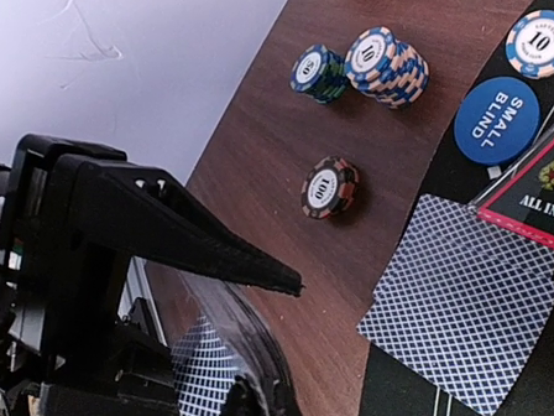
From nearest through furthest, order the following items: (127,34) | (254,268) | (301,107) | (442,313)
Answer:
(254,268), (442,313), (301,107), (127,34)

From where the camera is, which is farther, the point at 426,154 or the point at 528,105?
the point at 426,154

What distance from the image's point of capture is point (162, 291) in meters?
0.44

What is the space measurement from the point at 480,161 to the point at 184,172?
0.41m

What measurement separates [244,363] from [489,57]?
8.24 inches

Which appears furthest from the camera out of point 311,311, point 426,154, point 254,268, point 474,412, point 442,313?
point 311,311

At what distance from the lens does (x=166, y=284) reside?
0.44 metres

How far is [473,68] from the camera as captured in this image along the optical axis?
214 mm

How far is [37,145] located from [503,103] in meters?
0.21

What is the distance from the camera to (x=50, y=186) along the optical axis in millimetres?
118

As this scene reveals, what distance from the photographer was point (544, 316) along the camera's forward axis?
5.76 inches

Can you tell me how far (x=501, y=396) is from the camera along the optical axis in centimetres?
14.8

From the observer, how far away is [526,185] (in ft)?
0.55

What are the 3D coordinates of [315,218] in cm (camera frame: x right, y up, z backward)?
(2.5, -0.7, -26.8)

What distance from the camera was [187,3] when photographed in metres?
0.44

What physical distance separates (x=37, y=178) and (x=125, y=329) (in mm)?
87

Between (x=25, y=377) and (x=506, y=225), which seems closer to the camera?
(x=25, y=377)

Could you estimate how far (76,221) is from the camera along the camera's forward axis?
4.65 inches

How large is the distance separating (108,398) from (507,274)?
6.63 inches

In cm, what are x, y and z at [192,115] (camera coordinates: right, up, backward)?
(-10.7, 11.6, -51.4)

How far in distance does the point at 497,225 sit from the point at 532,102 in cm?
6.2

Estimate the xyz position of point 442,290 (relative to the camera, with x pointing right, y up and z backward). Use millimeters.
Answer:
(80, -40, -190)

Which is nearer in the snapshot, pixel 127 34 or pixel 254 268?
pixel 254 268
